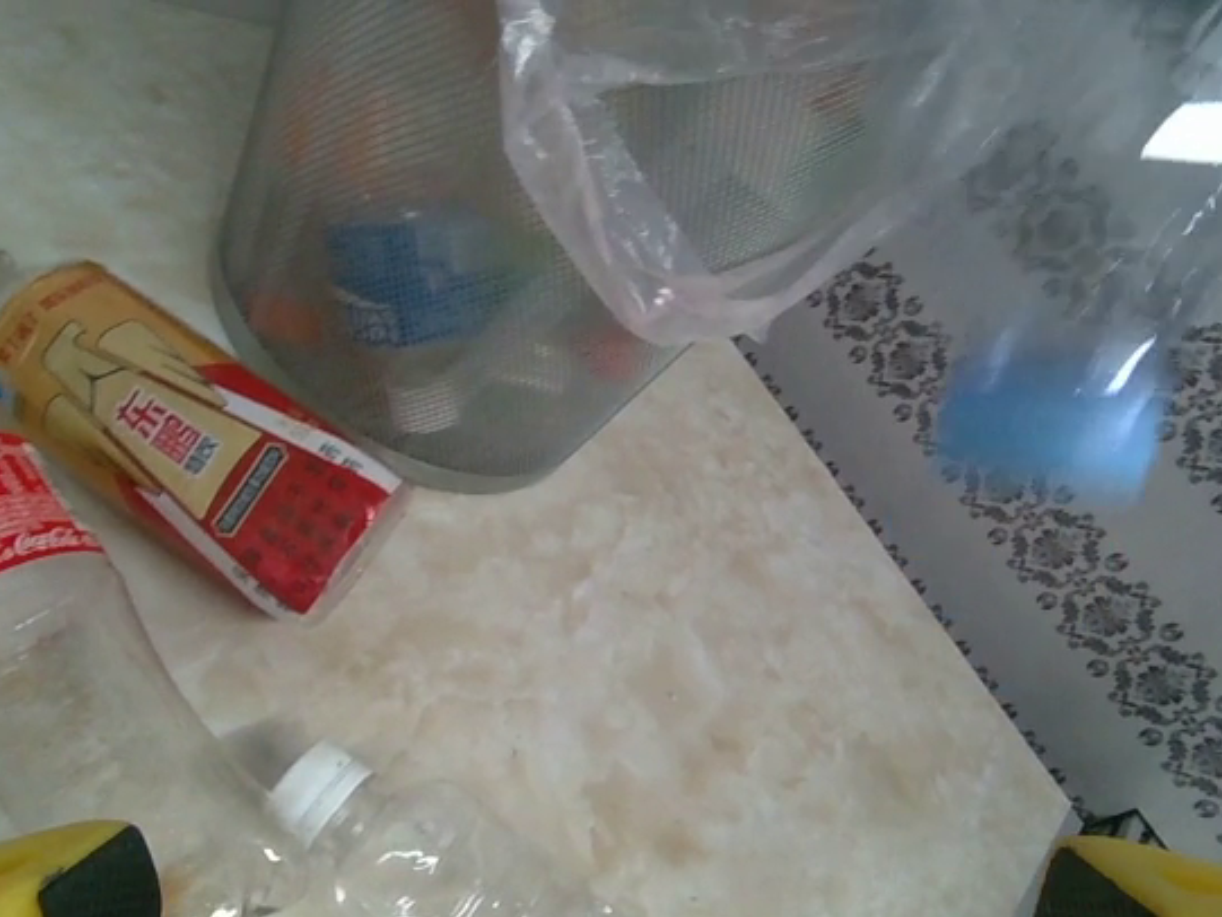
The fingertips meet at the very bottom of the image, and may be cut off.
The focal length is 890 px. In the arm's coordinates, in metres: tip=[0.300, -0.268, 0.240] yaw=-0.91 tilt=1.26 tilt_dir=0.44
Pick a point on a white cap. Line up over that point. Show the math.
White cap: at (324, 778)
Going straight down, the gripper lands: below the picture
Offset right in the picture: about 0.022 m
Offset up in the picture: about 0.097 m
Picture right, in the arm's axes = (cos(yaw), sin(yaw)) = (cos(-0.91), sin(-0.91)) = (0.614, -0.790)
Picture up, in the arm's axes = (-sin(yaw), cos(yaw)) = (0.790, 0.614)
Move = offset right * picture right + offset up * picture up = 0.022 * (0.614, -0.790) + 0.097 * (0.790, 0.614) = (0.090, 0.042) m
Target = tip + move = (0.300, -0.268) + (0.090, 0.042) = (0.390, -0.226) m
Length of the move = sqrt(0.090^2 + 0.042^2) = 0.099 m
Lined up to begin with (within 0.02 m)? 0.099 >= 0.02, so no
